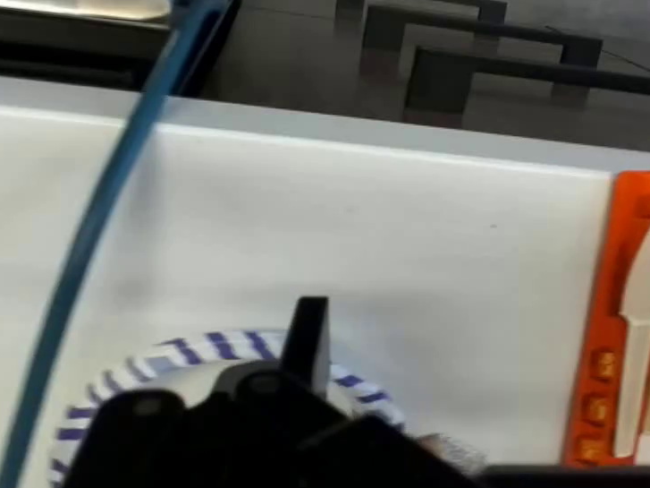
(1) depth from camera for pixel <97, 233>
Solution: ~24.1 cm
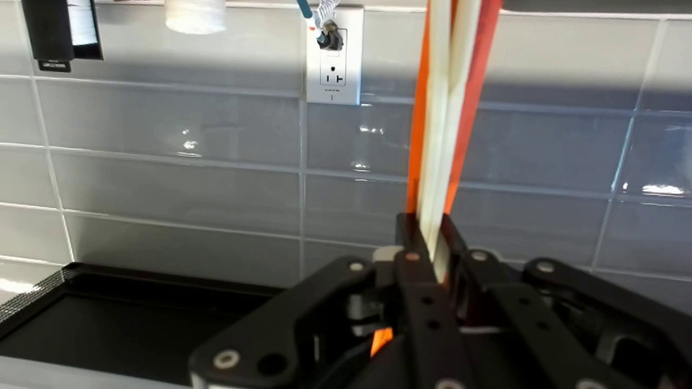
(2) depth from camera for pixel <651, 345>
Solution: ~9.5 cm
